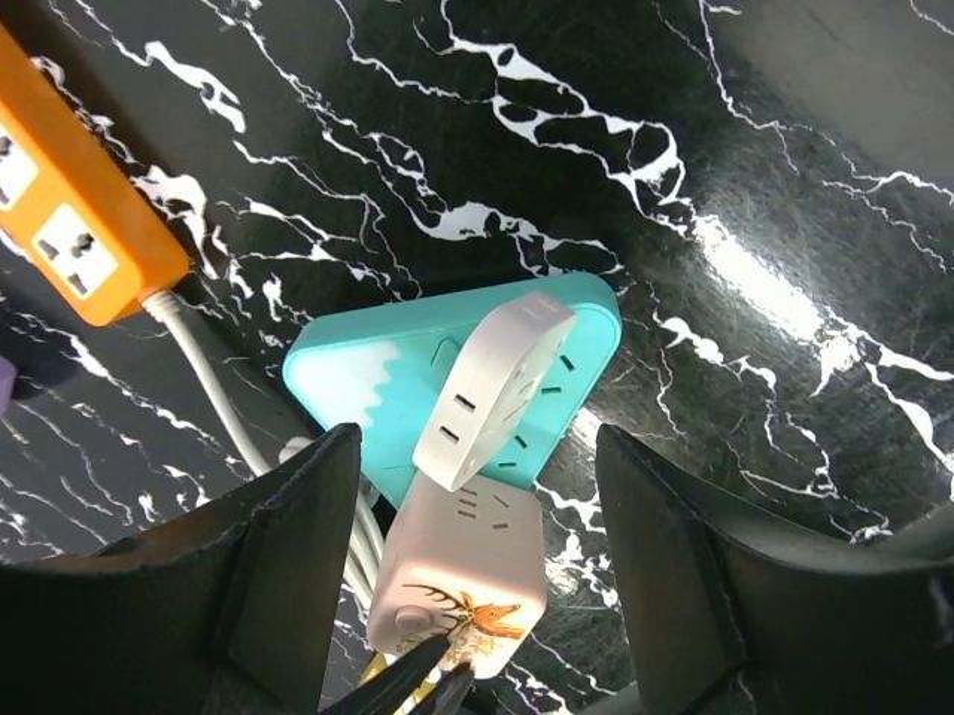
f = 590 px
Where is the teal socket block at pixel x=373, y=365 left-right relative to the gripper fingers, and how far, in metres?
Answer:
0.041 metres left
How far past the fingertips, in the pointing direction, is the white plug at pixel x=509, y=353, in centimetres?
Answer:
2.7 centimetres
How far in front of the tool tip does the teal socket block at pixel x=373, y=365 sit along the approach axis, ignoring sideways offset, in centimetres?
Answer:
6.6 centimetres
